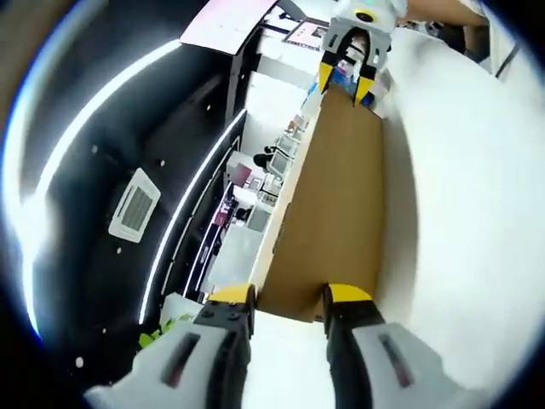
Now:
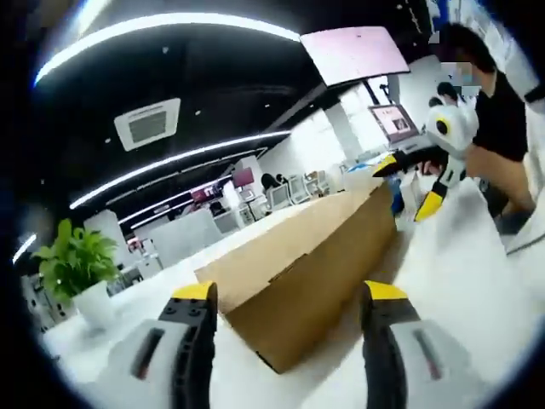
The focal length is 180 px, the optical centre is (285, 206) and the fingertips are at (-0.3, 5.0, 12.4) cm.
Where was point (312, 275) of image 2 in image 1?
[318, 221]
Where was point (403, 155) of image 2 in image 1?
[331, 55]
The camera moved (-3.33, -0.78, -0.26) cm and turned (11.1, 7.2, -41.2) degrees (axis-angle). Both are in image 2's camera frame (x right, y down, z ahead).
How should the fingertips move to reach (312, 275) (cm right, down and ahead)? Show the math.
Match in image 1: (318, 221)
Lens distortion: small
Corrected for the turn = (318, 221) rotated by (-11.1, -7.2, 41.2) degrees = (267, 265)
Disparity in x = 267 − 312 = -45 px
Pixels from centre = 267 − 285 = -18 px
Depth = (focal length × move right − pixels from centre × move ahead) / disparity = (180 × (-3.33) − (-18) × (-0.26)) / (-45) = (-599.4 − 4.68) / (-45) = -604.08 / (-45) = 13.4 cm
Right of the camera ≈ 2.2 cm
Down from the camera ≈ 5.4 cm
Offset = (right, down, depth) − fingertips = (2.2, 5.4, 13.4) − (-0.3, 5.0, 12.4) = (2.5, 0.4, 1.0) cm
Between the fingers? maybe
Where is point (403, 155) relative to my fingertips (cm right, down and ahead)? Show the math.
Match in image 1: (331, 55)
Lens distortion: too large to triangulate
Depth ≈ 22.9 cm
Right of the camera ≈ 18.5 cm
Down from the camera ≈ -8.1 cm
Offset = (right, down, depth) − fingertips = (18.5, -8.1, 22.9) − (-0.3, 5.0, 12.4) = (18.8, -13.1, 10.5) cm
Between the fingers? no
